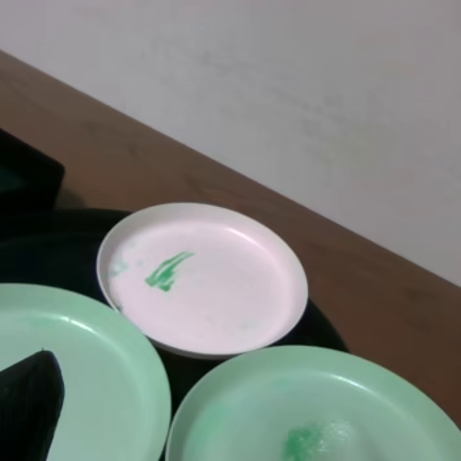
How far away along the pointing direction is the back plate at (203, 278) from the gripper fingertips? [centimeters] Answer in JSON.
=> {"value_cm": 26.1}
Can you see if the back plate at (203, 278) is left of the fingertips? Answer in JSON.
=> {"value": true}
